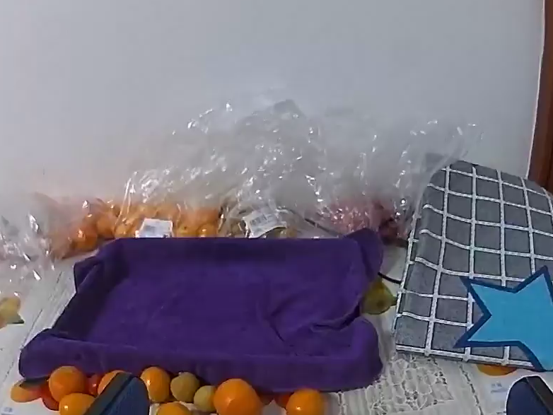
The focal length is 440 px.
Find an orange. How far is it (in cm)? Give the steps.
Pixel: (235, 399)
Edges: (213, 403), (262, 403)
Apparent span = 262 - 213 = 49 px
True span ≈ 4.1 cm
Distance = focal length × true span / apparent span = 440 × 4.1 / 49 = 36.8 cm
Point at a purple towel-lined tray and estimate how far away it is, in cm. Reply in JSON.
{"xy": [266, 314], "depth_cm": 47.0}
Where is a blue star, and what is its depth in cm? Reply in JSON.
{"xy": [525, 317], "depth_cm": 43.0}
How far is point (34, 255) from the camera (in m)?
0.523
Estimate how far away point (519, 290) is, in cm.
46.6
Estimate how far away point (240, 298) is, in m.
0.497
